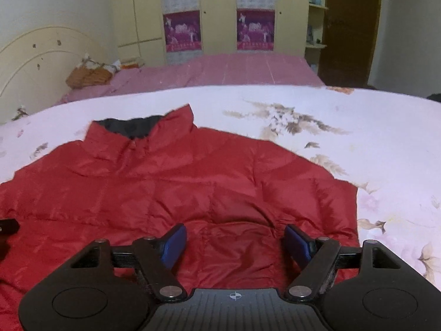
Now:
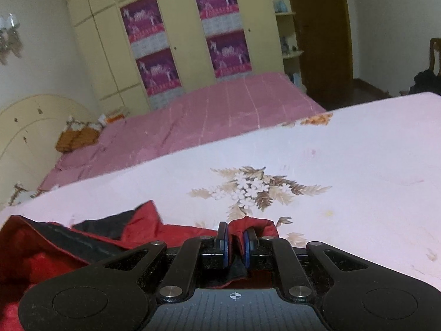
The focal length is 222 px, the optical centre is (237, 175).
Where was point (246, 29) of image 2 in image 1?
[277, 11]
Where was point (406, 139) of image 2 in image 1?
[416, 123]
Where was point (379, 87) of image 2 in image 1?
hidden
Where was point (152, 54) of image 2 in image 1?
[180, 13]
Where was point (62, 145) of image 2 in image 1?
[73, 80]
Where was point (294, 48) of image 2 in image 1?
[318, 40]
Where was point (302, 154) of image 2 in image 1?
[327, 107]
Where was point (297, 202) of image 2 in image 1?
[324, 135]
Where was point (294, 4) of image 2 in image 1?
[329, 0]
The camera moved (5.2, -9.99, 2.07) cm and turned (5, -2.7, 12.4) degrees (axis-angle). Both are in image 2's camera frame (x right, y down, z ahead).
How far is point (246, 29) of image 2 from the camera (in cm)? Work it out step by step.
Match in image 1: (277, 11)
Lens distortion: too large to triangulate
Depth ≈ 180.9 cm
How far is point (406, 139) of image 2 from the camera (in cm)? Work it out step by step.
Match in image 1: (416, 123)
Lens distortion: too large to triangulate
Depth ≈ 34.4 cm
